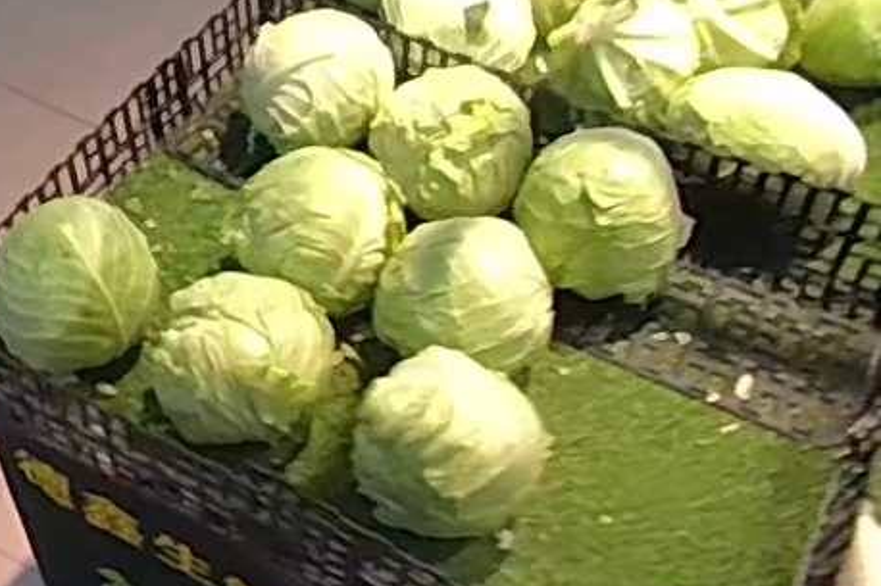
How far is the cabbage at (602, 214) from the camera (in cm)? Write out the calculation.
Edge pixels: (513, 219), (688, 219)
Physical size ≈ 15.4 cm
Apparent size = 688 - 513 = 175 px
Focal length ≈ 1120 px
Distance = focal length · physical size / apparent size = 1120 · 15.4 / 175 = 98.6 cm
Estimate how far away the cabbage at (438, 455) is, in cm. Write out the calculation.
Edge pixels: (351, 440), (552, 440)
Physical size ≈ 15.1 cm
Apparent size = 552 - 351 = 201 px
Distance = focal length · physical size / apparent size = 1120 · 15.1 / 201 = 84.1 cm
